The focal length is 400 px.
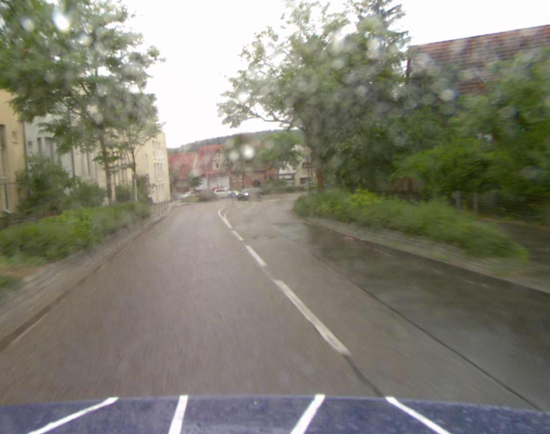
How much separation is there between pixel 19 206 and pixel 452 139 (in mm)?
20787

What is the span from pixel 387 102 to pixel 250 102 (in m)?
9.14

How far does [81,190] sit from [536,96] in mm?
20816

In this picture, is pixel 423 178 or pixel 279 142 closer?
pixel 423 178

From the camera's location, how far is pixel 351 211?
14701 mm

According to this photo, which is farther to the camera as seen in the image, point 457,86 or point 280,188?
point 280,188

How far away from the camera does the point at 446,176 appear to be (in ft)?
56.5

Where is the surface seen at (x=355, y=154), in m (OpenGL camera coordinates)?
(4.09, 3.48, -23.33)

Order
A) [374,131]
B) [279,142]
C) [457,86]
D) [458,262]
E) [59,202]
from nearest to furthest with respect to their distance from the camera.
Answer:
[458,262] → [59,202] → [374,131] → [457,86] → [279,142]

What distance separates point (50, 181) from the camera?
683 inches

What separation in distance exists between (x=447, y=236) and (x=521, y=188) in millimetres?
4189

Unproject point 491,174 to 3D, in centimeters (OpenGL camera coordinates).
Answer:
(683, 146, -1521)

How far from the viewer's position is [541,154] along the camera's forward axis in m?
12.2

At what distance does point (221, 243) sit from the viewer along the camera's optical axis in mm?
12765

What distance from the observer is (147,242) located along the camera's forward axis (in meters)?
12.8

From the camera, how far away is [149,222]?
18.8m

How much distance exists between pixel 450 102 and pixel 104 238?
2218cm

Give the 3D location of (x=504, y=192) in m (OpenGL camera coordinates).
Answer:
(6.12, 0.73, -12.96)

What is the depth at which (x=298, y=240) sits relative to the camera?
1344 cm

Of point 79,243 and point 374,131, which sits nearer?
point 79,243

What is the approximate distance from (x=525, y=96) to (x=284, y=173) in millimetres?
67631

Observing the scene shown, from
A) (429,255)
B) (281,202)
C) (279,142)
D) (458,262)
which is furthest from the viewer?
(279,142)

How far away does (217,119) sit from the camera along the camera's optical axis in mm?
22457
